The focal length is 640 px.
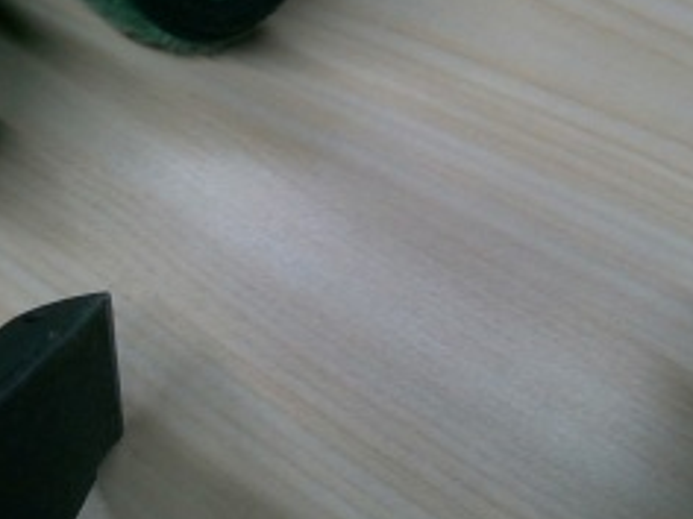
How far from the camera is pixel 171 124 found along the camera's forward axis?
0.415ft

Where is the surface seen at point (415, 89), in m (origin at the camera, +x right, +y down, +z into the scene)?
(0.014, -0.035, 0.130)

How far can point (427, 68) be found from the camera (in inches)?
5.21

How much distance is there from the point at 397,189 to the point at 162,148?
0.151 ft

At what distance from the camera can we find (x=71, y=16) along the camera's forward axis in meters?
0.141

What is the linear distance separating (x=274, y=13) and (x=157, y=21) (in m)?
0.028

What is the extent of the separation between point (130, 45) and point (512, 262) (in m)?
0.091

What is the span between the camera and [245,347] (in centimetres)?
10.5

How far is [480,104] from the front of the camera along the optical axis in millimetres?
128

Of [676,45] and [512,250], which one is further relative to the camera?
[676,45]

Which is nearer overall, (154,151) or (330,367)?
(330,367)

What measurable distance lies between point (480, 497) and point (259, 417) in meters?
0.035

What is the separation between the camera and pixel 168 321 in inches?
4.23

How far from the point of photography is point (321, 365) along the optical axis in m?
0.104

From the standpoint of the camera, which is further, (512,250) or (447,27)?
(447,27)

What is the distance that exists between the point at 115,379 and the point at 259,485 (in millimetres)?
29

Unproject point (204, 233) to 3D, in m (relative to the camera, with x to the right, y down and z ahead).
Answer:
(-0.026, -0.005, 0.115)

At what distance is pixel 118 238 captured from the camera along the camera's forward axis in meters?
0.115

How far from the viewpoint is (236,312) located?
0.355ft

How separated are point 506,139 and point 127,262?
74 millimetres

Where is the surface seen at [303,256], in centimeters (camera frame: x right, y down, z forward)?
(-0.7, 0.0, 11.3)
